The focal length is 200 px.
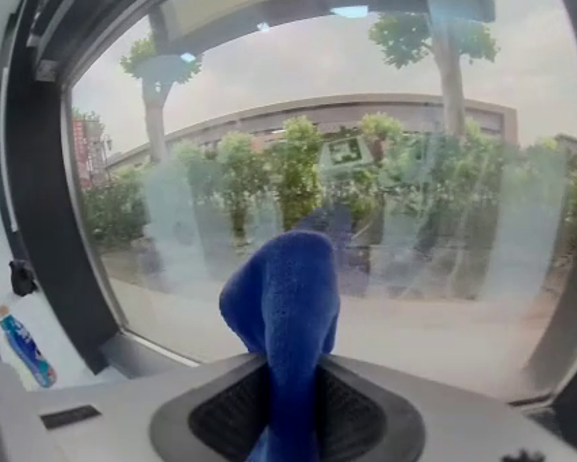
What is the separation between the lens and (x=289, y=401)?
0.074 m

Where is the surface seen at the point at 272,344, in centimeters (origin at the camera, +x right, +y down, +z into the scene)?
(-0.8, 5.3, 8.7)

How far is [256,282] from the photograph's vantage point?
0.104 metres

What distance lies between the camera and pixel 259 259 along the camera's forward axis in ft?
0.346

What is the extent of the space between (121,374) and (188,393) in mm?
477

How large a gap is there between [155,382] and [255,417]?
50 millimetres

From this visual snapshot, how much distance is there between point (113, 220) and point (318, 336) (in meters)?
0.529

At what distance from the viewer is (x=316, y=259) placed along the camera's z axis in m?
0.101

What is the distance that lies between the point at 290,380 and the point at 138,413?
0.062 metres

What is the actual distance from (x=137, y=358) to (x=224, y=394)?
0.451 meters

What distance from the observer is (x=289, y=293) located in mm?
93

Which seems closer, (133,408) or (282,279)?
(133,408)

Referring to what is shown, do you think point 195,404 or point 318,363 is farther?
point 318,363

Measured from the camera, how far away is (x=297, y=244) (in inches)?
4.03

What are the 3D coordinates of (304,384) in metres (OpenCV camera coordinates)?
(0.007, 0.068, 0.077)

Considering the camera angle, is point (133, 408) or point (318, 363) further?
point (318, 363)

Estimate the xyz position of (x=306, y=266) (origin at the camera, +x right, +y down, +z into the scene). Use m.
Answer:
(0.009, 0.017, 0.099)

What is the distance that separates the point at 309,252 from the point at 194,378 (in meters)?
0.079

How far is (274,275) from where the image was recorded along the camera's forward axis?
0.099 m

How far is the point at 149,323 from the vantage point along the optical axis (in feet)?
1.375

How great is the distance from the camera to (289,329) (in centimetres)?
8.6
